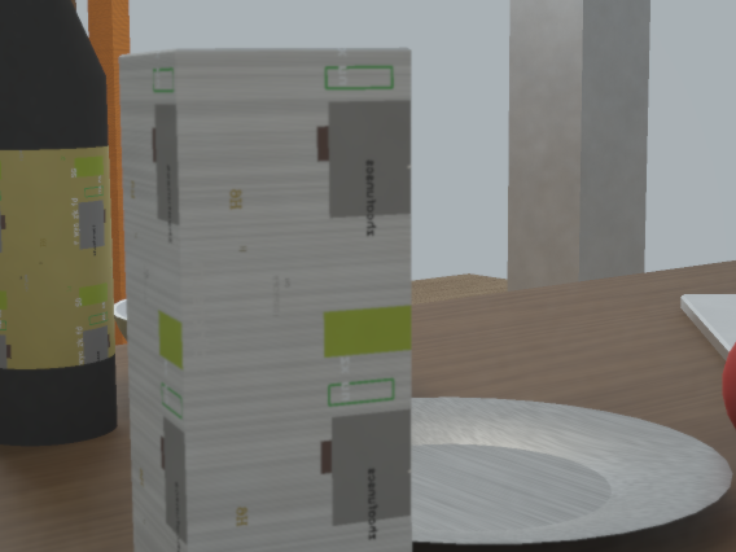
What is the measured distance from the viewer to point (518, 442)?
663 millimetres

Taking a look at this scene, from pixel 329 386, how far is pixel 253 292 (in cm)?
3.9

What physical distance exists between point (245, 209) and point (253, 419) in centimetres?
6.2

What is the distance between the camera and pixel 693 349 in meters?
0.925

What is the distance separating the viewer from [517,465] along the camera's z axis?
629 mm

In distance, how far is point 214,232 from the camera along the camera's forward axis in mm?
385

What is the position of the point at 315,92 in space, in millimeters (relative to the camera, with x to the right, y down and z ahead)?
(-15, -53, 392)

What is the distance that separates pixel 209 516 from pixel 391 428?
0.063m

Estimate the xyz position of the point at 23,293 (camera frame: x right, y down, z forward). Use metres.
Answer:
(-0.172, 0.009, 0.665)

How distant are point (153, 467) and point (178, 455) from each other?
0.031 meters

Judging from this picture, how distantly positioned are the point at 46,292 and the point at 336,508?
30.3 centimetres

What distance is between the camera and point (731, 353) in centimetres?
63.9

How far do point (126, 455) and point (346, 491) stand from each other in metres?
0.272

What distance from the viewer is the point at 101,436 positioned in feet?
2.284

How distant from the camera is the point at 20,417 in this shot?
674 millimetres

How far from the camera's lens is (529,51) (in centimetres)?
202.9

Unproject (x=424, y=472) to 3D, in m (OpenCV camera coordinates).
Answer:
(0.026, 0.090, 0.618)

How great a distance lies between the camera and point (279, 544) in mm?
406
